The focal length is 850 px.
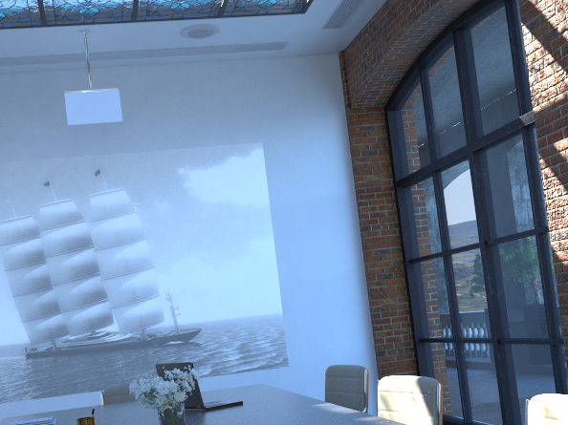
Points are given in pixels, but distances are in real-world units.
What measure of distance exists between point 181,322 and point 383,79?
3.16m

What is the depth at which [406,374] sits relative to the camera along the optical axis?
348 inches

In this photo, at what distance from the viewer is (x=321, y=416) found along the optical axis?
12.4 ft

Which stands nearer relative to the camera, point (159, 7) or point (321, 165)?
point (159, 7)

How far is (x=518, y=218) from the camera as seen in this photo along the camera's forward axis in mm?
6758

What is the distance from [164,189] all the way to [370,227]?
7.17ft

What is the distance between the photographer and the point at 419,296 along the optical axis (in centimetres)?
888

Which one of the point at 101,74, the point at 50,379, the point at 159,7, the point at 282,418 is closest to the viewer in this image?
the point at 282,418

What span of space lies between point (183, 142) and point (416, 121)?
2365 millimetres

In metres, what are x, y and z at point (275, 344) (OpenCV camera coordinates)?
(-0.08, 1.36, 8.67)

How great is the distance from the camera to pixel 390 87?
880 cm

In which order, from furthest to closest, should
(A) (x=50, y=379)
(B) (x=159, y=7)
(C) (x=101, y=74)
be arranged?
(C) (x=101, y=74) > (A) (x=50, y=379) > (B) (x=159, y=7)

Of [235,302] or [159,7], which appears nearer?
[159,7]

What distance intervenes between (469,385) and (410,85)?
301 cm

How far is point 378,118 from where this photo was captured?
917cm

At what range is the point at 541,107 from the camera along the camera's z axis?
17.8 feet

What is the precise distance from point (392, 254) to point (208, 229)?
1952 mm

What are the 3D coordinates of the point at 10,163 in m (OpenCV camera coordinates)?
(-2.71, -0.48, 8.36)

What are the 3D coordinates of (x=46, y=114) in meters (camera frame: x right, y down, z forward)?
(-2.38, -0.99, 8.51)

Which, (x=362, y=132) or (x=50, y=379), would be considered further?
(x=362, y=132)

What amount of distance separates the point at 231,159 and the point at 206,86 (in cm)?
80

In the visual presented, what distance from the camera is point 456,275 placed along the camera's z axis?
26.1ft

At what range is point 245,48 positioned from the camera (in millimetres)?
8649
